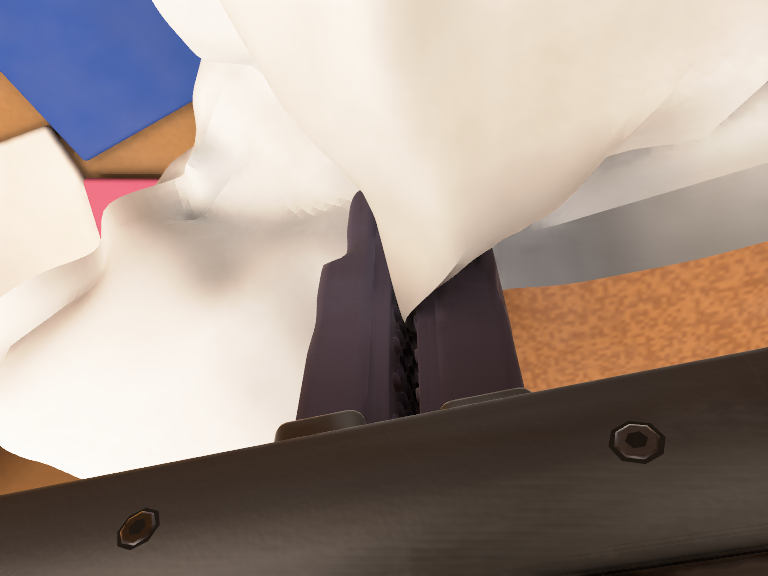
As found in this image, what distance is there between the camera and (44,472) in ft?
1.77

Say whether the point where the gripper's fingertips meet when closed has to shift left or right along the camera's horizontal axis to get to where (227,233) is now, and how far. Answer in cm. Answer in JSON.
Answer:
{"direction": "left", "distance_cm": 5.1}

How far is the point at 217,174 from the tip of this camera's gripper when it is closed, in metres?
0.07

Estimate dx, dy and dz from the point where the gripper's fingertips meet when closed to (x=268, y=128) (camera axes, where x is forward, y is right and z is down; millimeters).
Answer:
(22, -38, -26)

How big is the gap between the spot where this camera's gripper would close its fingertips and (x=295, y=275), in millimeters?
34

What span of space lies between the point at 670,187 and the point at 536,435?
7.7 centimetres

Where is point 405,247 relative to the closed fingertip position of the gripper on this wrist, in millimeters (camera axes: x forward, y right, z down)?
(-56, -4, 12)

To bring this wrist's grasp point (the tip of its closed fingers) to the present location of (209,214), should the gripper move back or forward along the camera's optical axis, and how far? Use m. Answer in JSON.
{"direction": "forward", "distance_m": 0.037}

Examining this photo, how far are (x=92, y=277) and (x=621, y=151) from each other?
14.9 centimetres

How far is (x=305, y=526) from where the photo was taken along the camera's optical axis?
61 millimetres

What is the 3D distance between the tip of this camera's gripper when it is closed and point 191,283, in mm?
61

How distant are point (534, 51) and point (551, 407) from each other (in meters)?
0.05

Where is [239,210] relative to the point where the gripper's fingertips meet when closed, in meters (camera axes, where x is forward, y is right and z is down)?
(0.035, -0.049, -0.005)

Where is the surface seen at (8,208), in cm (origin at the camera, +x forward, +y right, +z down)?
(49.2, -28.9, -6.1)

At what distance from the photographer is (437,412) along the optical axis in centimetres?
6.7

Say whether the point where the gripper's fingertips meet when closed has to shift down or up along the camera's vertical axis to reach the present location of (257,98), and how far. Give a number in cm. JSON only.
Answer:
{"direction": "up", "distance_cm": 3.4}

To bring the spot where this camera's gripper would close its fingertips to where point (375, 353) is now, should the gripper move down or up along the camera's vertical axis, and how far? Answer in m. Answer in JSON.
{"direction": "down", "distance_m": 0.028}

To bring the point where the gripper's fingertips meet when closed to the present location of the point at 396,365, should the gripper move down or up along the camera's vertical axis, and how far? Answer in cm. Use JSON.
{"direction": "down", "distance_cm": 3.0}

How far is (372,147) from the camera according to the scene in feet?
0.28

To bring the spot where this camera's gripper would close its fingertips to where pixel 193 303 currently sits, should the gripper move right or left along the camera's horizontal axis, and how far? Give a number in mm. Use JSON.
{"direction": "left", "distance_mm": 55}
